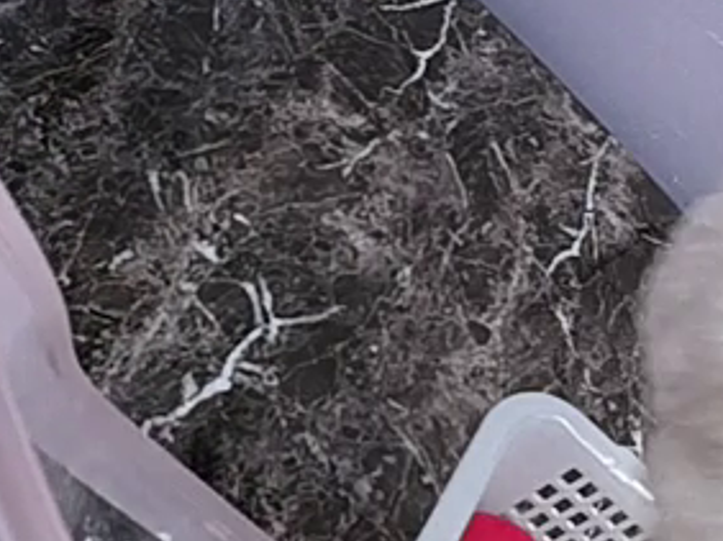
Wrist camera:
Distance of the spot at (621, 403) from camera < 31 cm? no
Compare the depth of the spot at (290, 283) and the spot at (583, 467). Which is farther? My answer is the spot at (290, 283).
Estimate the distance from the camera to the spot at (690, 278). About 10.1 cm from the camera.
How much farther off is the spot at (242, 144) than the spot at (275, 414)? Just about 7.1 cm.
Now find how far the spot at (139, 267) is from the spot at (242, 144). Roughly 10.8 cm in a straight line.
